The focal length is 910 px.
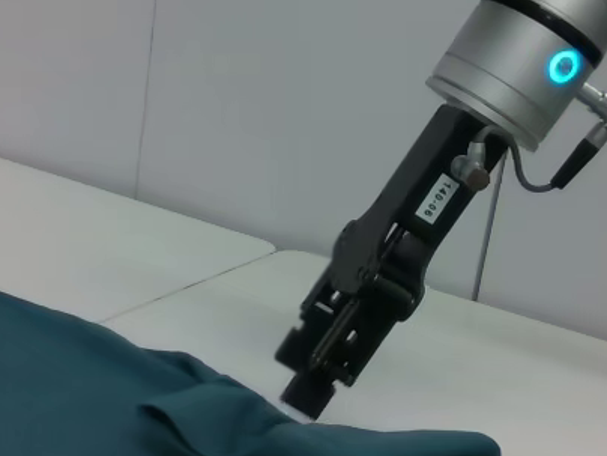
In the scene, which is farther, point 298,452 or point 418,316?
point 418,316

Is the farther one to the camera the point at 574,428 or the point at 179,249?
the point at 179,249

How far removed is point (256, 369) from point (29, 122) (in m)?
0.520

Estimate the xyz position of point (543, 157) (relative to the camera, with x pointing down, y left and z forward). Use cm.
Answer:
(-6.0, -20.1, 78.4)

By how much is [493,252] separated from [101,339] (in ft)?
1.253

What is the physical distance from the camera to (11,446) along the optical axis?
17.88 inches

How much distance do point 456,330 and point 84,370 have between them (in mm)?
314

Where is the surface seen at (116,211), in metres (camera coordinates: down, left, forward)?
(-0.016, 0.183, 0.886)

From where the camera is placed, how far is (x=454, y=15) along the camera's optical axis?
794 mm

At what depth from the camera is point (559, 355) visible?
714mm

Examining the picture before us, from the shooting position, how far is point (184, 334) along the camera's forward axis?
631mm

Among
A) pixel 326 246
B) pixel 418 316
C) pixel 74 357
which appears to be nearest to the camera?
pixel 74 357

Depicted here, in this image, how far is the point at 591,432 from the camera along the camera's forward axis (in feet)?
1.951

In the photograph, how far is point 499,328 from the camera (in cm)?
75.4

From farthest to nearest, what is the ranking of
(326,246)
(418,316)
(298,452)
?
1. (326,246)
2. (418,316)
3. (298,452)

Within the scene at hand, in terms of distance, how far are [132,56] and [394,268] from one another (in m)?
0.548

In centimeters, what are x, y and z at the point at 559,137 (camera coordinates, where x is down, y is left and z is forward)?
(-7.5, -21.2, 77.8)

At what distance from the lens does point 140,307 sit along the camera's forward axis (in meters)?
0.666

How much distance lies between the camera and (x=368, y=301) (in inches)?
18.47

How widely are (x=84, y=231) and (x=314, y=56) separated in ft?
0.870

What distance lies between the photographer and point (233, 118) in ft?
2.931

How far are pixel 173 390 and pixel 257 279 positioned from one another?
245 millimetres

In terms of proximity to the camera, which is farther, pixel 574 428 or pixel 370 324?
pixel 574 428
